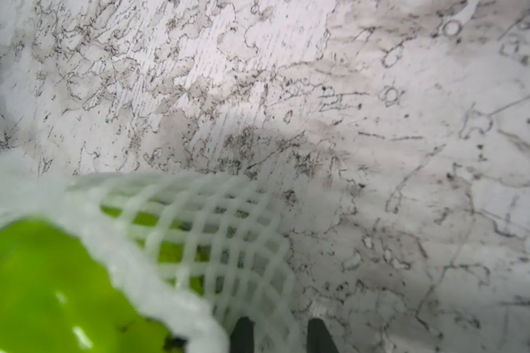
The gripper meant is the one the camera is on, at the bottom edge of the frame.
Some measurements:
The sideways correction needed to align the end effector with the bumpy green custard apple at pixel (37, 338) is 54 mm left.
